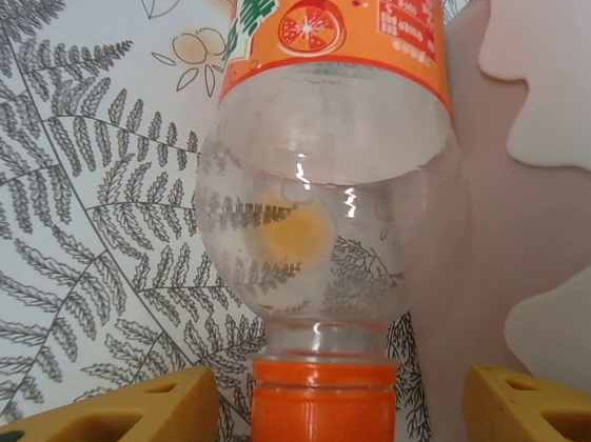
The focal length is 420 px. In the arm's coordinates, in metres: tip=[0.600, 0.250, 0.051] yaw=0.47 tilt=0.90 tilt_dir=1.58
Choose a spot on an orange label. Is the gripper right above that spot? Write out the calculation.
Orange label: at (385, 26)
Where the gripper would land: (340, 387)
Gap right in the picture: about -0.008 m (measured parallel to the ground, though from here the point appears right of the landing spot)
Gap up in the picture: about 0.069 m
Picture right, in the arm's axes = (cos(yaw), sin(yaw)) = (cos(0.47), sin(0.47)) = (0.892, 0.453)
Picture up, in the arm's axes = (-sin(yaw), cos(yaw)) = (-0.453, 0.892)
Move = gap right * picture right + gap up * picture up = -0.008 * (0.892, 0.453) + 0.069 * (-0.453, 0.892) = (-0.038, 0.058) m
Goal = tip + move = (0.600, 0.250) + (-0.038, 0.058) = (0.562, 0.308) m
Length of the move = sqrt((-0.038)^2 + 0.058^2) = 0.069 m
Lined up (within 0.02 m)? 0.069 >= 0.02, so no
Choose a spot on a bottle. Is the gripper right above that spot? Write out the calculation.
Bottle: at (331, 126)
Where the gripper would land: (340, 387)
Gap right in the picture: about -0.016 m
Gap up in the picture: about 0.048 m
Picture right, in the arm's axes = (cos(yaw), sin(yaw)) = (cos(0.47), sin(0.47)) = (0.892, 0.453)
Picture up, in the arm's axes = (-sin(yaw), cos(yaw)) = (-0.453, 0.892)
Move = gap right * picture right + gap up * picture up = -0.016 * (0.892, 0.453) + 0.048 * (-0.453, 0.892) = (-0.036, 0.036) m
Goal = tip + move = (0.600, 0.250) + (-0.036, 0.036) = (0.564, 0.286) m
Length of the move = sqrt((-0.036)^2 + 0.036^2) = 0.051 m
Lined up (within 0.02 m)? 0.051 >= 0.02, so no
